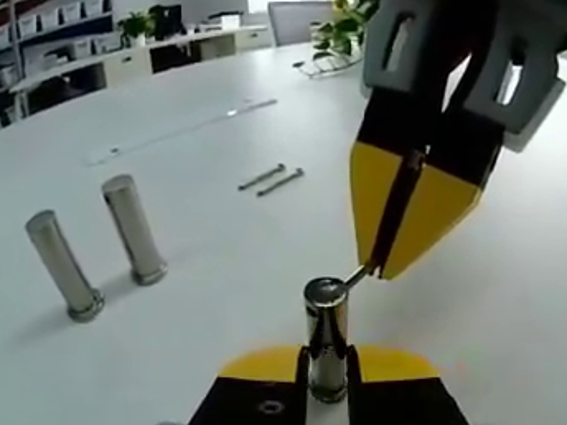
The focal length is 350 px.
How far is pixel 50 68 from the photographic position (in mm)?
3749

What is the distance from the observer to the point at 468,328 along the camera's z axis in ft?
0.50

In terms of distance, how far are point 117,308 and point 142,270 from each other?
2.9 centimetres

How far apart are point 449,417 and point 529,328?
0.12m

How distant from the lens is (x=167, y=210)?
0.28 metres

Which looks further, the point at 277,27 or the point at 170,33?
the point at 170,33

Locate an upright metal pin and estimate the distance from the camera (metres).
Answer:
(327, 325), 0.104 metres

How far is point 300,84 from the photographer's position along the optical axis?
0.61 metres

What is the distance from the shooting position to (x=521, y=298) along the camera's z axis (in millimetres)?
159

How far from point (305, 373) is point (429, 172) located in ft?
0.25

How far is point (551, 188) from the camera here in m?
0.25

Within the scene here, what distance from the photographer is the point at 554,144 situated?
32.9 centimetres

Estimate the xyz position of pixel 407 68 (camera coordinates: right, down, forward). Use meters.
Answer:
(0.045, -0.052, 0.114)

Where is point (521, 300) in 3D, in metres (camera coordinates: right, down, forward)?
(0.131, 0.052, 0.158)

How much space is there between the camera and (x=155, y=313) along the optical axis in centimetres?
18.1

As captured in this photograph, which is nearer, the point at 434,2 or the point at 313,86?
the point at 434,2

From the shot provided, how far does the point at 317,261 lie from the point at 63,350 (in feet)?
0.53
